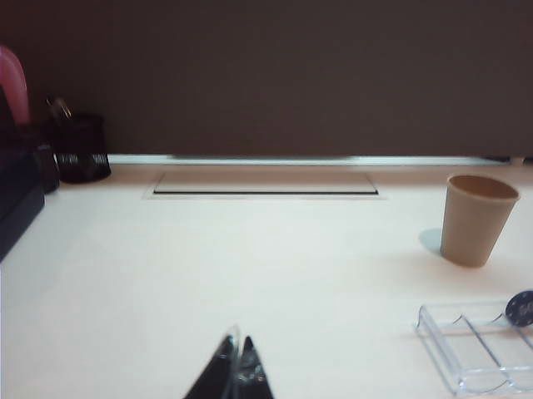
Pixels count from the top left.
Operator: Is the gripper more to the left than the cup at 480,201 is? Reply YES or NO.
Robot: YES.
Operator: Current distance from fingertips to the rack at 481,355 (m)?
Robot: The fingertips are 0.310m from the rack at 481,355.
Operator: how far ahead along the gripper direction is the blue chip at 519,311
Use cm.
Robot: 19.3cm in the pointing direction.
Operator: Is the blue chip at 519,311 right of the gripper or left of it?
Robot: I'm going with right.
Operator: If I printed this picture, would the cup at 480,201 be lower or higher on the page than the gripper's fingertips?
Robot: In the picture, the cup at 480,201 appears higher than the gripper's fingertips.
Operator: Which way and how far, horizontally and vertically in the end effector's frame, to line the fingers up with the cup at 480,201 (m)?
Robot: You'd move 0.223m to the right and 0.114m down.
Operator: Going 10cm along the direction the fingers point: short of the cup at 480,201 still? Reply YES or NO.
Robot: YES.
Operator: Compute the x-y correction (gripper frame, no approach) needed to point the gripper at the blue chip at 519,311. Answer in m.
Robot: Go 0.233m to the right and 0.179m down.
